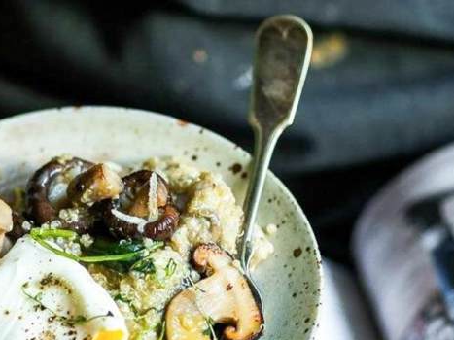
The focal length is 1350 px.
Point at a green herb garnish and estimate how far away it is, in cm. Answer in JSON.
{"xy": [103, 257], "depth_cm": 55.9}
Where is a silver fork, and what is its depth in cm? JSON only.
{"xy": [267, 128], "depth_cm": 63.0}
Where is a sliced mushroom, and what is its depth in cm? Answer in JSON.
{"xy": [212, 309], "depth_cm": 55.4}
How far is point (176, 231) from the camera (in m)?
0.57
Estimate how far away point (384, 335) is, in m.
0.71
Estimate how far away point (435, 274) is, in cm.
69.4
